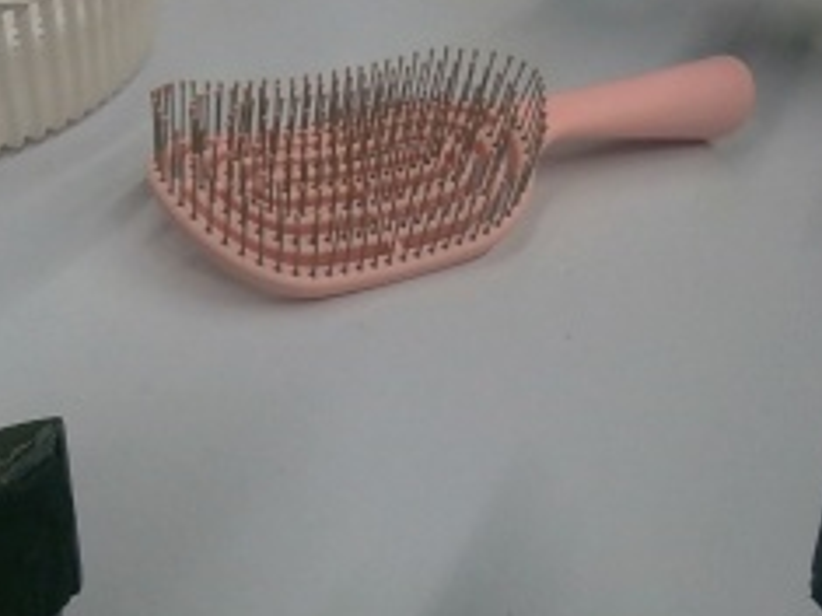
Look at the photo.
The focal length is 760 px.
How far into the scene is the hairbrush, counting from the camera? Measure in m. -> 0.230 meters.
What's the straight distance from the hairbrush at (344, 176) over to the pink handle at (683, 103)? Measure in m. -> 0.133 meters.
Please work out how wide the pink handle is. Measure in m. -> 0.022 meters.
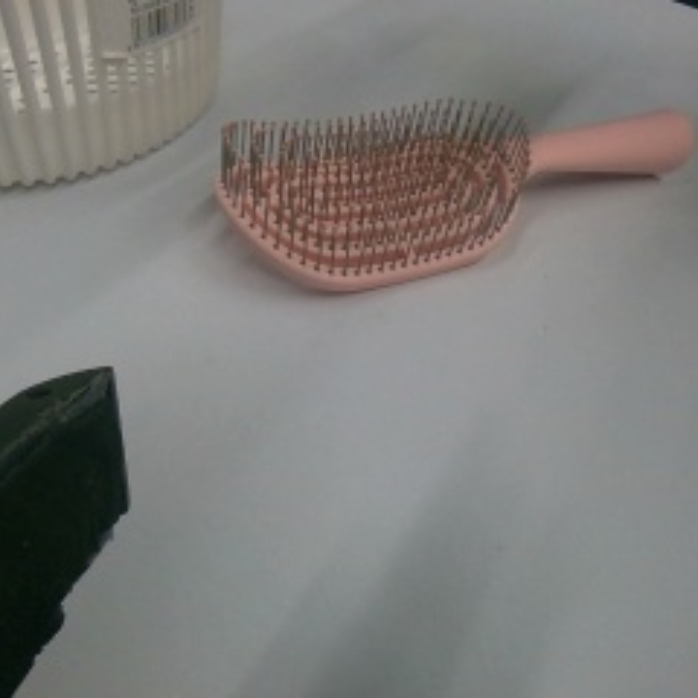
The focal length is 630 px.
How far into the scene is the hairbrush at (367, 196), counting from the camera? Measure in m. -> 0.241 meters.
What's the straight distance from the hairbrush at (367, 196) over to the pink handle at (638, 143)? Measure in m. -> 0.133 meters.
